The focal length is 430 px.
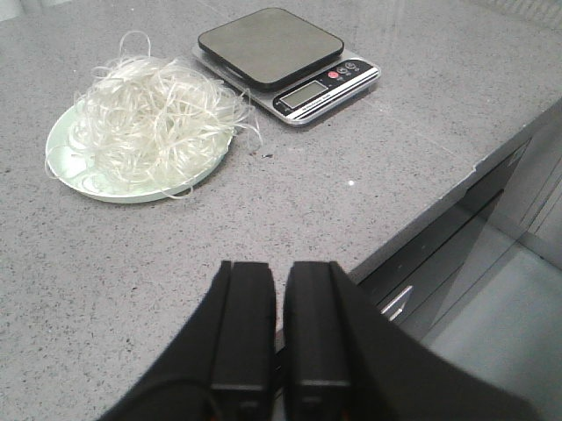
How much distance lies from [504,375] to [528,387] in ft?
0.196

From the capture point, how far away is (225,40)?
523 mm

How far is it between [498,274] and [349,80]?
1108 millimetres

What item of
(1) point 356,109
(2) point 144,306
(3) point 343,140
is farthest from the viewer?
(1) point 356,109

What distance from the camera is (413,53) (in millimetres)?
567

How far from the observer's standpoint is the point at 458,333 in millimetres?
1221

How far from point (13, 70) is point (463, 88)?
0.559m

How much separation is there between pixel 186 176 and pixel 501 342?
1.160 m

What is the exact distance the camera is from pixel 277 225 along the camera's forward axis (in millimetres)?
377

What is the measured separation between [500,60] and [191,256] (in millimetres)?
462

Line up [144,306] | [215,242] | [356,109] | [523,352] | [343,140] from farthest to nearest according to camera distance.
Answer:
[523,352] → [356,109] → [343,140] → [215,242] → [144,306]

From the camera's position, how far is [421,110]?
1.593ft

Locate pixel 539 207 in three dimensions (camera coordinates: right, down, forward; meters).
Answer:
(0.744, 0.048, 1.253)

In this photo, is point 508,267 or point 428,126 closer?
point 428,126

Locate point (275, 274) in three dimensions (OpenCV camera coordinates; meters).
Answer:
(-0.005, 0.067, 0.345)

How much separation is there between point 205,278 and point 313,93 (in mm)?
240

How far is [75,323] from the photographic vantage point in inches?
12.59

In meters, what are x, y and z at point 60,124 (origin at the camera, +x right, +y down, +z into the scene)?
(-0.227, -0.069, 0.445)

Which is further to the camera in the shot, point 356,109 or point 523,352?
point 523,352

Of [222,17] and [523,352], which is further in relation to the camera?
[523,352]

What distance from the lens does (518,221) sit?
1.337m

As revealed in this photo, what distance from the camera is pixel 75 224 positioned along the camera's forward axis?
0.382 metres

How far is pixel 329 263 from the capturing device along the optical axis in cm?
11.4
